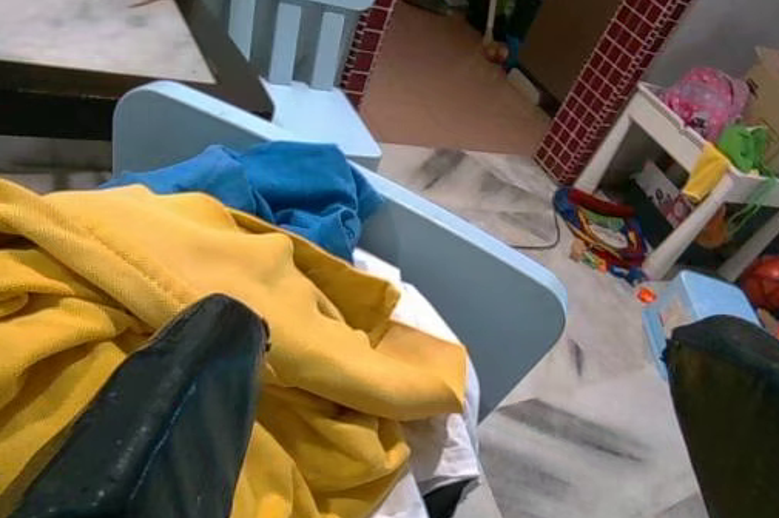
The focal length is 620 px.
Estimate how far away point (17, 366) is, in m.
0.178
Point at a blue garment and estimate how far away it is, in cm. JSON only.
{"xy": [301, 187], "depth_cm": 40.7}
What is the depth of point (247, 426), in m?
0.096
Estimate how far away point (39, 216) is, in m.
0.208
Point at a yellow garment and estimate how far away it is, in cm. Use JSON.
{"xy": [708, 171], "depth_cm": 167.8}
